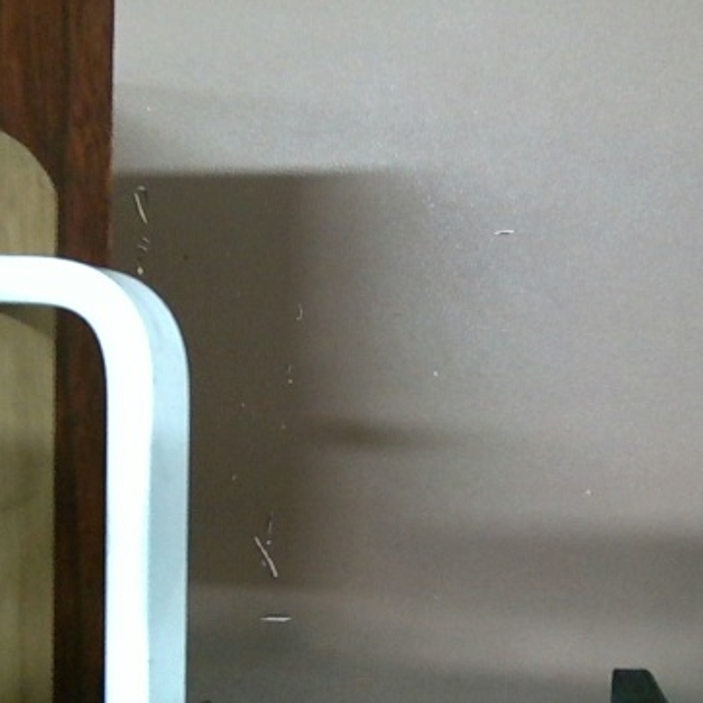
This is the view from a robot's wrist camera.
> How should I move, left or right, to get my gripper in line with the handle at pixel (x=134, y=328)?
Left.
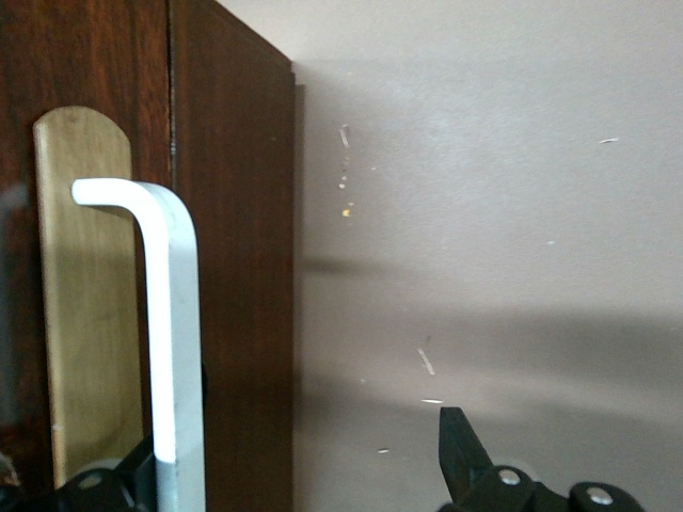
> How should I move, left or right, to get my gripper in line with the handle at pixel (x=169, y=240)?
Left.
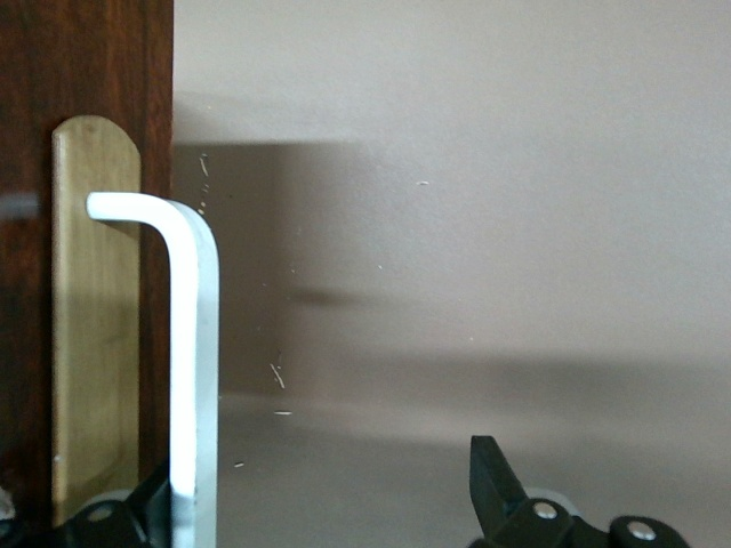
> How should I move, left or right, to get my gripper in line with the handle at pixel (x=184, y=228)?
Left.
